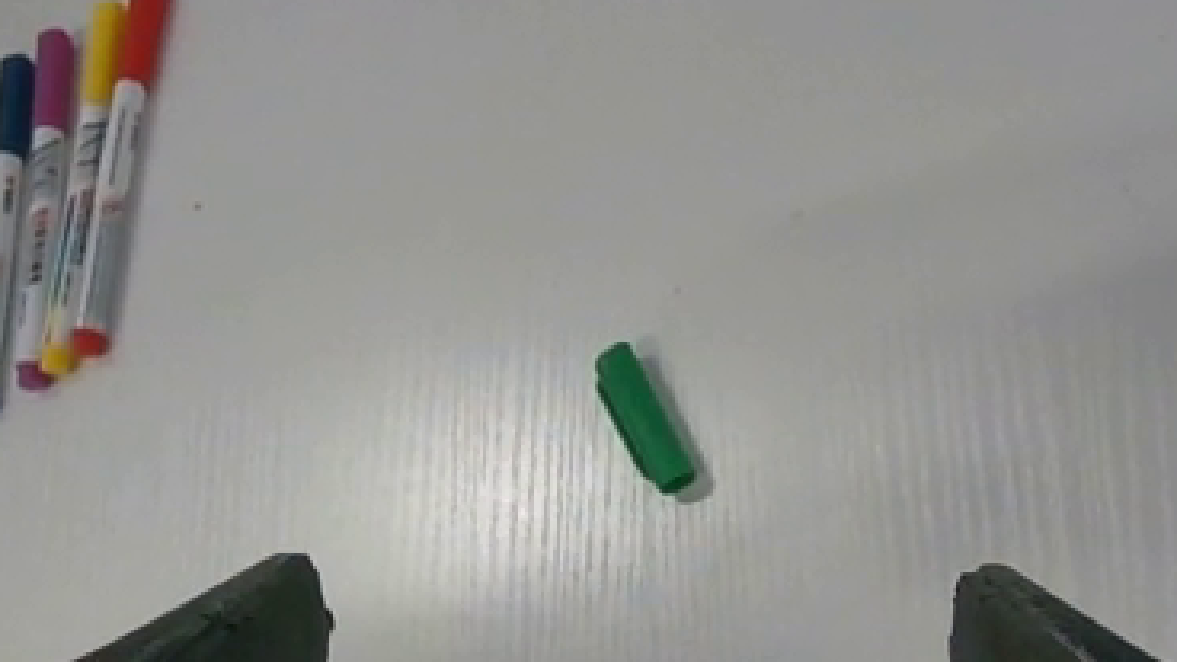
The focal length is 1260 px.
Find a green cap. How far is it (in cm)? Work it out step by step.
Position in the image: (650, 436)
Edges: (607, 353), (681, 491)
Span in the image = sqrt((681 - 607)^2 + (491 - 353)^2) = 157 px
Physical span: about 4.3 cm
Distance from the camera = focal length * physical span / span in the image = 1260 * 4.3 / 157 = 34.5 cm
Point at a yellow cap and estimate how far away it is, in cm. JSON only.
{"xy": [103, 30], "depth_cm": 45.5}
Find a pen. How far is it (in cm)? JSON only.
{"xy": [17, 78], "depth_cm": 46.8}
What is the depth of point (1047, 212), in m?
0.31
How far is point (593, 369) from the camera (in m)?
0.34
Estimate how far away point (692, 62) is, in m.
0.36
